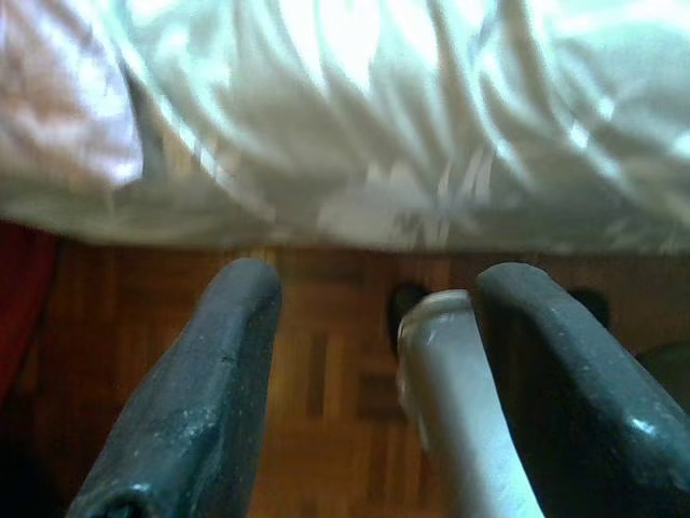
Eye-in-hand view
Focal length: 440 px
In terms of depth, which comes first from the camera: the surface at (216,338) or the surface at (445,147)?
the surface at (216,338)
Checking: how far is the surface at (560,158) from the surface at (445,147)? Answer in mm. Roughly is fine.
64 millimeters
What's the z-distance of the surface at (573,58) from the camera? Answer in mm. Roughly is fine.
223 millimeters
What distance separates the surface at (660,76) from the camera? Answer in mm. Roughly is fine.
220 millimeters
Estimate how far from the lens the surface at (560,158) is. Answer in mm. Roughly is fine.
239 millimeters
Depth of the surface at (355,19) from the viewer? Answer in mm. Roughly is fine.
227 millimeters
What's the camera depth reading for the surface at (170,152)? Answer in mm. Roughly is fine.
256 millimeters
